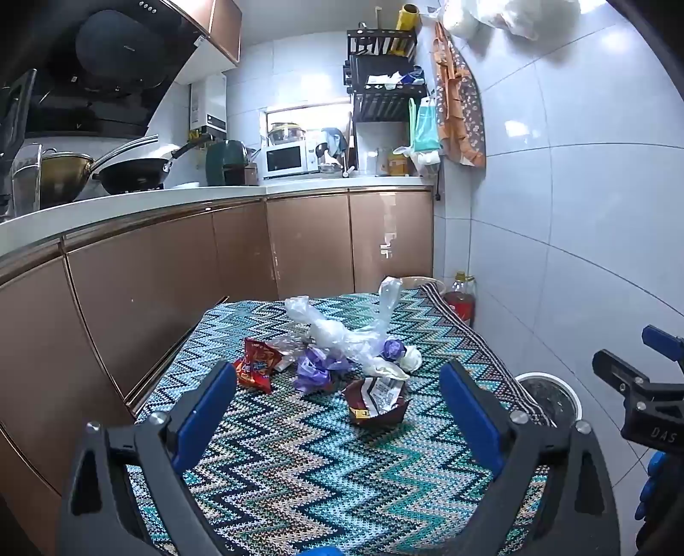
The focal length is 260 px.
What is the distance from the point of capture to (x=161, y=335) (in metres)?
0.511

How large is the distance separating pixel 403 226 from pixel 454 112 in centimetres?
66.5

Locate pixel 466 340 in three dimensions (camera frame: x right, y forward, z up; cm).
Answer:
(23.5, 43.6, -9.7)

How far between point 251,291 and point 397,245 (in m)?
0.793

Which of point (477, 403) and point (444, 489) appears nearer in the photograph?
point (477, 403)

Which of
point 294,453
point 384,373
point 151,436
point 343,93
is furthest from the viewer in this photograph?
point 343,93

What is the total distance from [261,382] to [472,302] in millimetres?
1115

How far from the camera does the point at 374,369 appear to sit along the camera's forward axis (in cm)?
35.5

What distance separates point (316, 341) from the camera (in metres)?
0.362

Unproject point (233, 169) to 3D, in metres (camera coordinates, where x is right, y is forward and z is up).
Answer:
(-0.603, 1.308, 0.677)

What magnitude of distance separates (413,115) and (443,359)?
121.4 cm

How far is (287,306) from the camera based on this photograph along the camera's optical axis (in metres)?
0.343

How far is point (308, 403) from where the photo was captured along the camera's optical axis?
1.106ft

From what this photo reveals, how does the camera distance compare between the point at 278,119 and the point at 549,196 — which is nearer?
the point at 549,196

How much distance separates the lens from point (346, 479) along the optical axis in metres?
0.221

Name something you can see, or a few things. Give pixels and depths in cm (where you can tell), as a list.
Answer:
- zigzag cloth (299, 462): 24.4 cm
- red snack packet (255, 366): 37.2 cm
- dark red torn packet (376, 400): 31.9 cm
- clear plastic bag (342, 329)

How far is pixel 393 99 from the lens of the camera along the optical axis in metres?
1.174

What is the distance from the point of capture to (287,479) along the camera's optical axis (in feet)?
0.728
